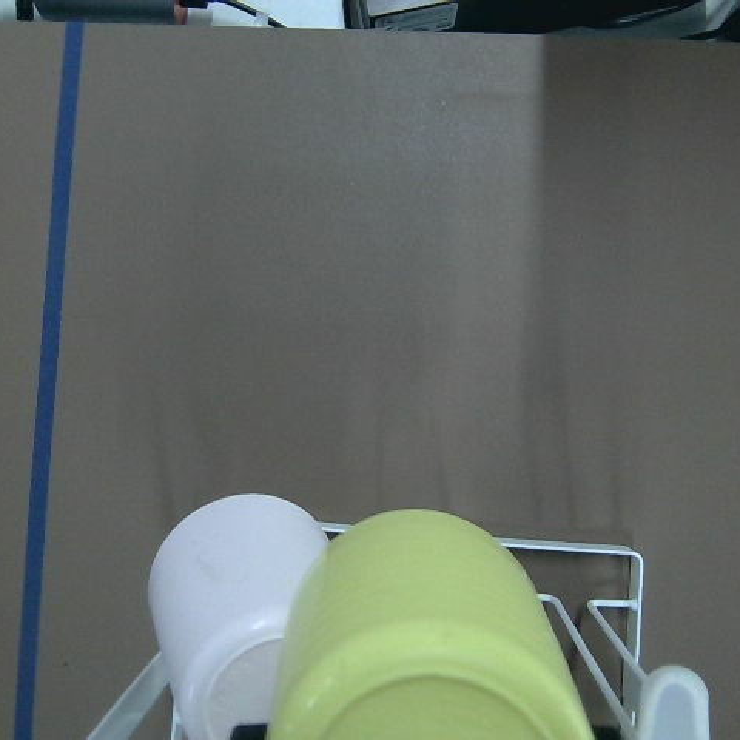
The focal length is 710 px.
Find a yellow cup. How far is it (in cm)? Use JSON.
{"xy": [420, 635], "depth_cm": 12.7}
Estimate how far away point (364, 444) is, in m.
0.373
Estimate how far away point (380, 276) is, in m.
0.375
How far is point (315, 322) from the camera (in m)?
0.375
